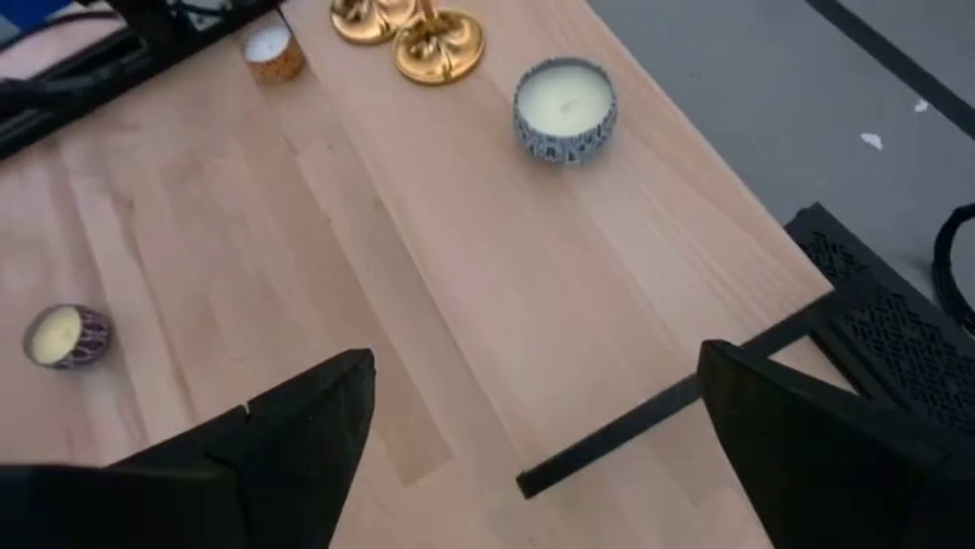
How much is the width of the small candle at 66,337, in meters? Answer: Approx. 0.076 m
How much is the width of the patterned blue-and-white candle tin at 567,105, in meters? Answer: Approx. 0.059 m
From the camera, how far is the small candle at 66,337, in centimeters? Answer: Approx. 45.9 cm
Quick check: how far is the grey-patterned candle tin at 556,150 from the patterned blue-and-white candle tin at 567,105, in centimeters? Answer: Approx. 2.9 cm
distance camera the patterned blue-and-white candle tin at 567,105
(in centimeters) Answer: Approx. 28.9 cm
